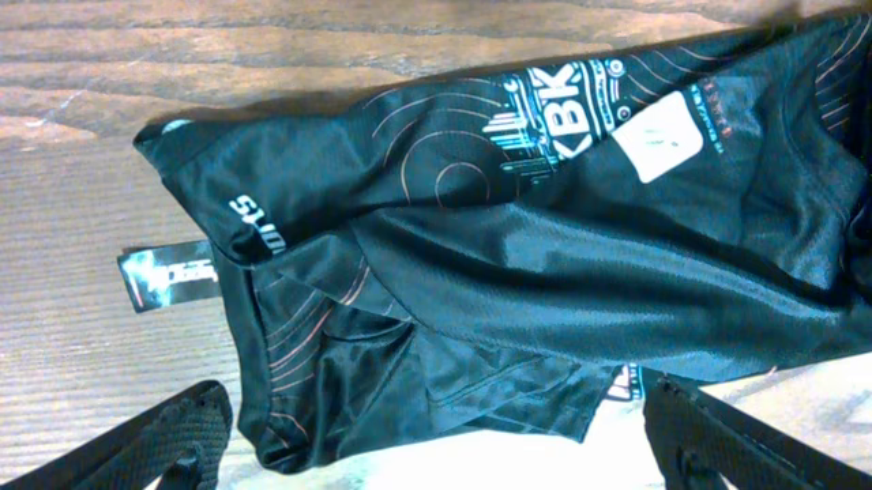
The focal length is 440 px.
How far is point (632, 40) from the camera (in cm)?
20.3
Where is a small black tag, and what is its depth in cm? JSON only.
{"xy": [172, 276], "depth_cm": 21.9}
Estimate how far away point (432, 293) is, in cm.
20.0
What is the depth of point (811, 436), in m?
0.275
